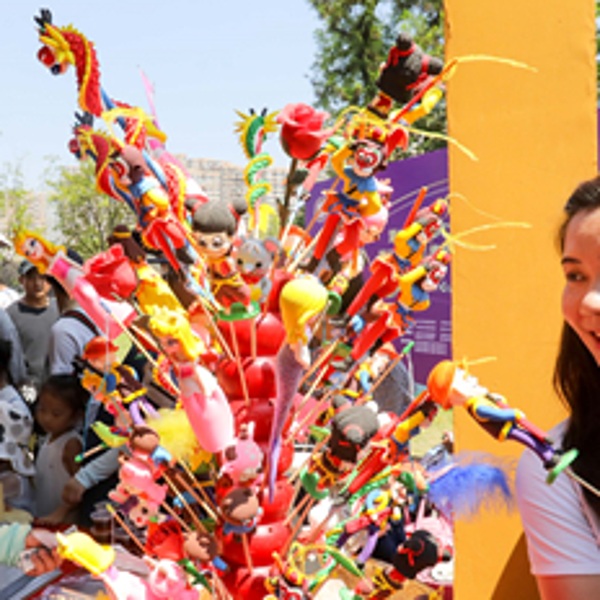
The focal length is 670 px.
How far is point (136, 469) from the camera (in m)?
1.09
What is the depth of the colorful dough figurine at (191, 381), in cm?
96.0
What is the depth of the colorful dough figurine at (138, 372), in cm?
118.9
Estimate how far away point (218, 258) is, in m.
1.09
